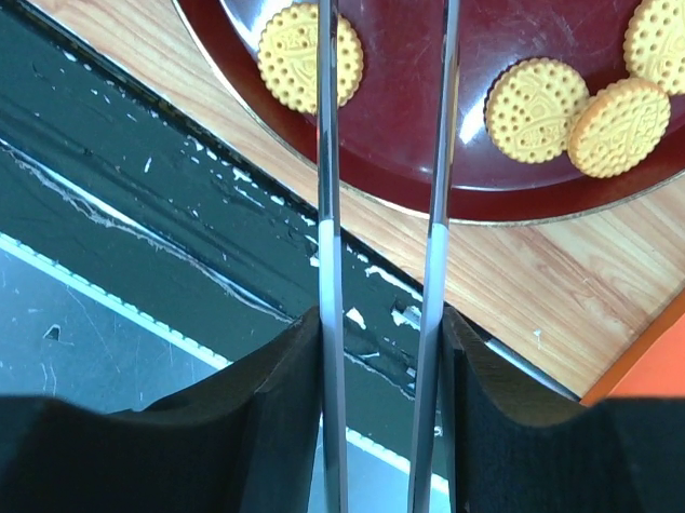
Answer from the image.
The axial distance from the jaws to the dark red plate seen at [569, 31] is 13.6 centimetres.
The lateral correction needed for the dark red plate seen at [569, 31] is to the right.
